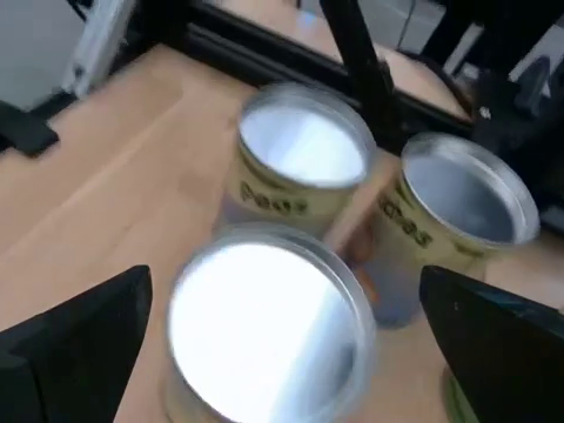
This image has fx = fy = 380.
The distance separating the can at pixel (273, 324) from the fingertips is 0.02 m.
